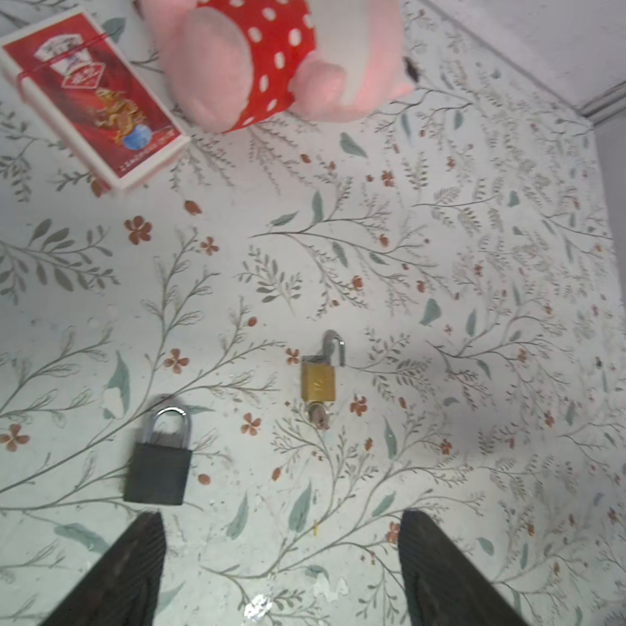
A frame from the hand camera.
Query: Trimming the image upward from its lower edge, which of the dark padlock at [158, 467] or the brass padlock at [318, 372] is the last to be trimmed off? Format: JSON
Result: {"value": "the brass padlock"}
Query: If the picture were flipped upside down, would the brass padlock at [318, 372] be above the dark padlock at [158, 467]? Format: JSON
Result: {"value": "no"}
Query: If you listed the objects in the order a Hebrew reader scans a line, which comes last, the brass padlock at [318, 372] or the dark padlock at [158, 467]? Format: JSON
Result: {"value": "the dark padlock"}
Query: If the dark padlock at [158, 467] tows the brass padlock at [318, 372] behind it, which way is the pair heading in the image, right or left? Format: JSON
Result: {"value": "left"}
